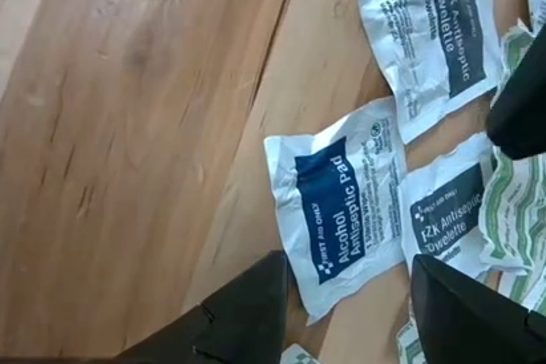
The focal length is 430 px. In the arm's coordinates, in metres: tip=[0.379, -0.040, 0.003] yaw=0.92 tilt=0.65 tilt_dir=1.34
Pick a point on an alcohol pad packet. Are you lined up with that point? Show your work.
Alcohol pad packet: at (336, 209)
Where the gripper would land, going straight down: (340, 276)
Error right in the image ≈ -0.003 m
Error up in the image ≈ 0.019 m
Image right, in the arm's axes = (cos(yaw), sin(yaw)) = (cos(0.92), sin(0.92)) = (0.606, 0.796)
Image up, in the arm's axes = (-sin(yaw), cos(yaw)) = (-0.796, 0.606)
Move = error right × image right + error up × image up = -0.003 × (0.606, 0.796) + 0.019 × (-0.796, 0.606) = (-0.017, 0.009) m
New position = tip + move = (0.379, -0.040) + (-0.017, 0.009) = (0.362, -0.031) m
Length of the move = √((-0.017)² + 0.009²) = 0.019 m
Lined up (within 0.02 m)? 0.019 < 0.02, so yes
